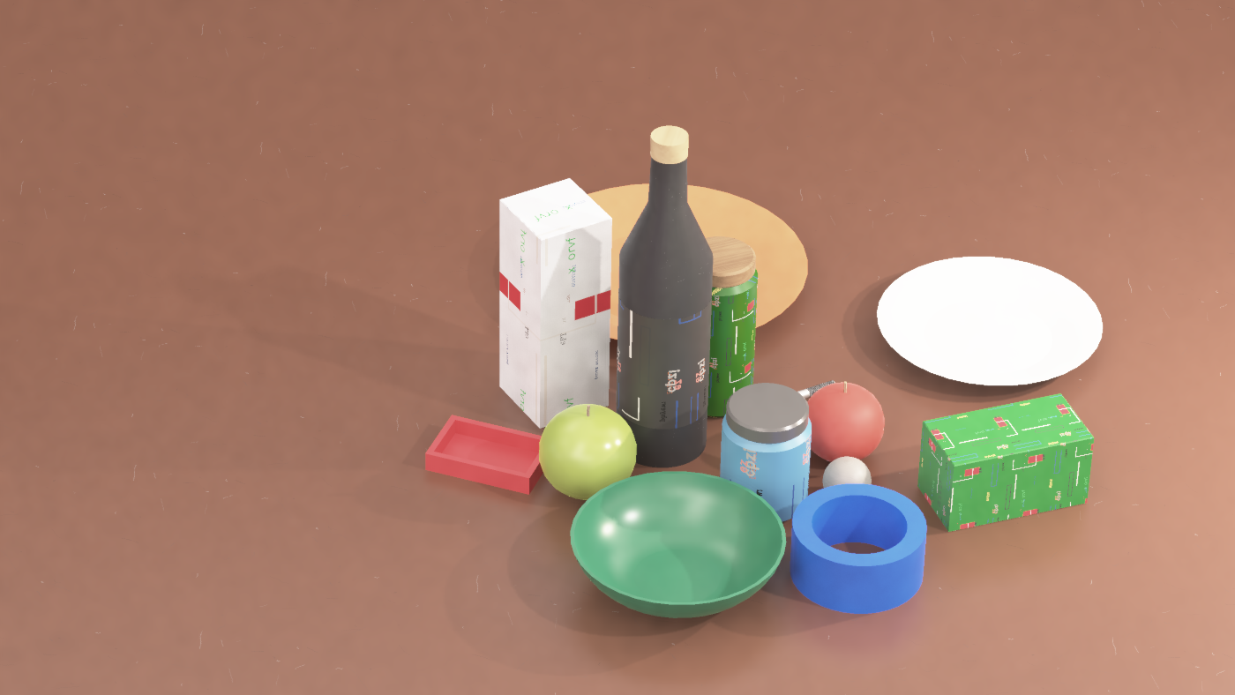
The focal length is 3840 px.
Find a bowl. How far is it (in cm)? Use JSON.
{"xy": [677, 542], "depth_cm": 309.6}
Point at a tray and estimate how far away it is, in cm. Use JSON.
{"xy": [486, 454], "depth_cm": 319.1}
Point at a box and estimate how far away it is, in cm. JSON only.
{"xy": [1005, 462], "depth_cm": 309.8}
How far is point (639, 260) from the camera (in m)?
3.081
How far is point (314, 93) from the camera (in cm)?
365.7
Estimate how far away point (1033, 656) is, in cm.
299.5
